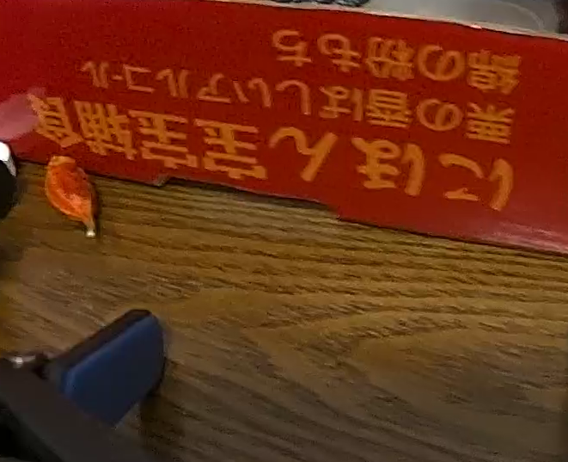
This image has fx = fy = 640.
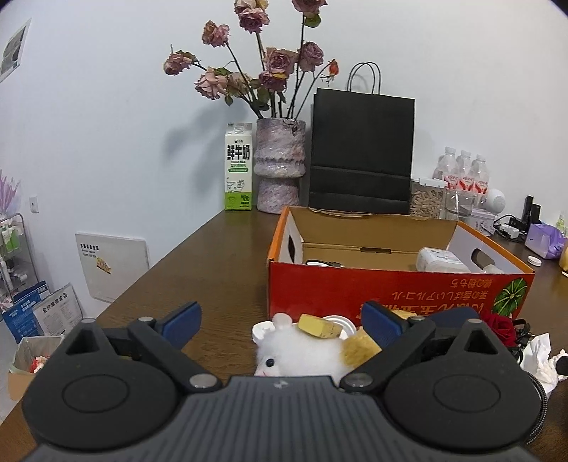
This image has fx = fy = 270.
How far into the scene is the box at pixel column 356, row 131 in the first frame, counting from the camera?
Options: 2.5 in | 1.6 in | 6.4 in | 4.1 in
6.4 in
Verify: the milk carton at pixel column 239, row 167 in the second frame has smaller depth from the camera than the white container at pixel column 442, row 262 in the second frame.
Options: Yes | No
No
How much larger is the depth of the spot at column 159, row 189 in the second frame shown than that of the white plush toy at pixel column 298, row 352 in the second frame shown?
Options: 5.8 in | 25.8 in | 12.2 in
25.8 in
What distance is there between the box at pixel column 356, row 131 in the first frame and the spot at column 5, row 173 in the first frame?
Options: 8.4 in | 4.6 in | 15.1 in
4.6 in
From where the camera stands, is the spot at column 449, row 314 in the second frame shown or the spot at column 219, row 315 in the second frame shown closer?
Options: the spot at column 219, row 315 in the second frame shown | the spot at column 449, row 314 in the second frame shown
the spot at column 449, row 314 in the second frame shown
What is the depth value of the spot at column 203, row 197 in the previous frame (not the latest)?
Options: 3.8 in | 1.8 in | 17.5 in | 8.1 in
8.1 in
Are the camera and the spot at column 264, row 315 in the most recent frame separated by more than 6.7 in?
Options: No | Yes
Yes
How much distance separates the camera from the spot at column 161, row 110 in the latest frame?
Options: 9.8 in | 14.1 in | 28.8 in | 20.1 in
28.8 in
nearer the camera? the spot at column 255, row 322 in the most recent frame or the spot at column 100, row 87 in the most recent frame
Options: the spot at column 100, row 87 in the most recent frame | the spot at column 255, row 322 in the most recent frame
the spot at column 255, row 322 in the most recent frame
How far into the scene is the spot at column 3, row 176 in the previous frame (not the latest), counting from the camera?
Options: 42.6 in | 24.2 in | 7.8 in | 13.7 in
7.8 in
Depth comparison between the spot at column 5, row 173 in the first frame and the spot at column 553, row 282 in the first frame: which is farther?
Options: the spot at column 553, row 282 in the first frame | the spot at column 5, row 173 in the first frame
the spot at column 5, row 173 in the first frame
